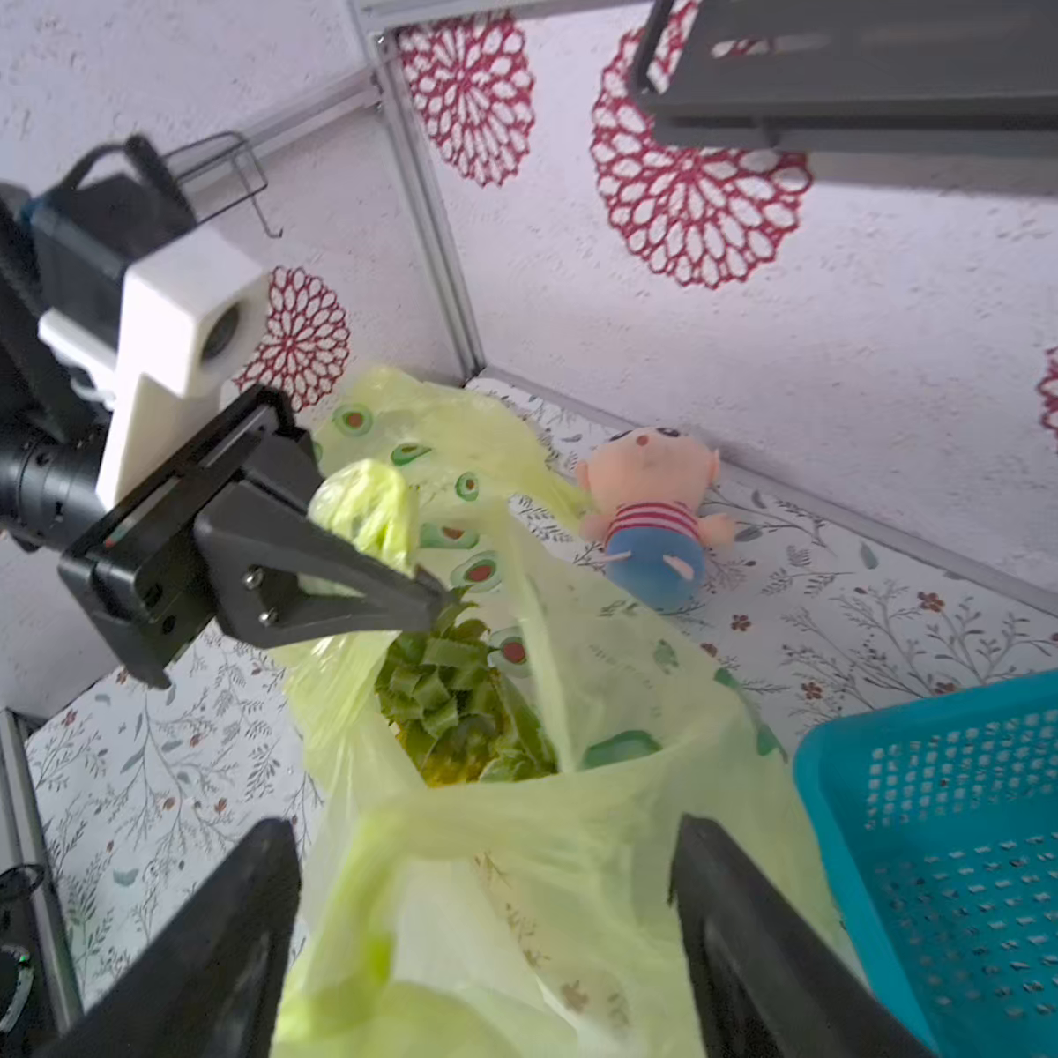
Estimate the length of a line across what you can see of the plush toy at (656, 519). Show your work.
True span: about 15.8 cm
Opposite edges: (636, 430), (677, 607)
Span in pixels = sqrt((677 - 636)^2 + (607 - 430)^2) = 182 px
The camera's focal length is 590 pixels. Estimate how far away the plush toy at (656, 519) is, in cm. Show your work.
Depth = focal length * true span / span in pixels = 590 * 15.8 / 182 = 51.2 cm
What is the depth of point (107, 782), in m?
0.591
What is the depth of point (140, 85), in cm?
56.0
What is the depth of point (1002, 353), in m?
0.421
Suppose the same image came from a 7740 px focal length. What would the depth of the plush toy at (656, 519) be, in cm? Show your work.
Depth = focal length * true span / span in pixels = 7740 * 15.8 / 182 = 671.9 cm
